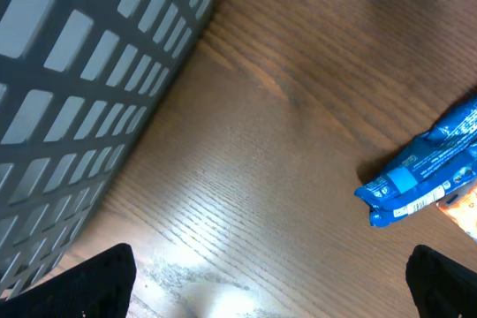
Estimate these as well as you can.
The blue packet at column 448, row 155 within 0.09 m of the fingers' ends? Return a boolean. false
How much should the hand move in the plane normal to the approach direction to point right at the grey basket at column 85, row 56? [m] left 0.085 m / up 0.057 m
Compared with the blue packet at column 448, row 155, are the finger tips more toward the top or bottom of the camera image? bottom
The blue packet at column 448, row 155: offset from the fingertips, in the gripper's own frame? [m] right 0.161 m / down 0.037 m / forward 0.160 m
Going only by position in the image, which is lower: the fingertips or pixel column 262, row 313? pixel column 262, row 313
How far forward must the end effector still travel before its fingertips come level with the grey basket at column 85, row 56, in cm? approx. 6.9 cm
